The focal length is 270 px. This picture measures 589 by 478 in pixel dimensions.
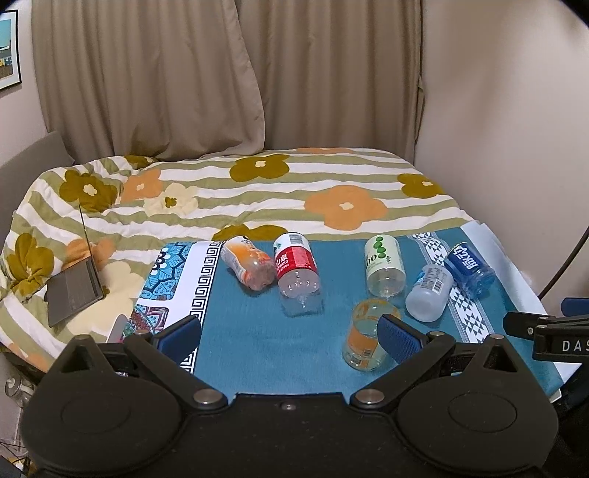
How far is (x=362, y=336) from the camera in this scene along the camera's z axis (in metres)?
0.283

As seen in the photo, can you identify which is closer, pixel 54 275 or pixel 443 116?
pixel 54 275

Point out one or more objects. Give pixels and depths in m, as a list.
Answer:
- orange-label cup (363, 341): 0.285 m
- white cup (429, 292): 0.346 m
- green-dot cup (383, 265): 0.386 m
- teal cloth (258, 346): 0.362 m
- blue cup (468, 268): 0.384 m
- red-label cup (296, 266): 0.390 m

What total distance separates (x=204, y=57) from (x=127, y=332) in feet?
4.181

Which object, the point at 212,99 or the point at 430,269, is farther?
the point at 212,99

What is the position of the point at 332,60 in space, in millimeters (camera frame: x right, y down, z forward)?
(227, -1018, 1159)

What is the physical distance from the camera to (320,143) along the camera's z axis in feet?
4.858

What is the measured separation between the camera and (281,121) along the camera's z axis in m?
1.385

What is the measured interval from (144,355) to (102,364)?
0.050 ft

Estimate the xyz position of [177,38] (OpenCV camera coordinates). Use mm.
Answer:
(-549, -1069, 951)

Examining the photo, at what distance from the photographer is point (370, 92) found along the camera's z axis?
4.236ft

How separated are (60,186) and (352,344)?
1283mm

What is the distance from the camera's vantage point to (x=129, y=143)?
131.3 centimetres

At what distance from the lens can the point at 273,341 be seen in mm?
367

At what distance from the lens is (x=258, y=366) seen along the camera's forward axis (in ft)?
1.110

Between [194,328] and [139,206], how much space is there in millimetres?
1087

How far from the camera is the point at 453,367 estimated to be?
3.34 inches
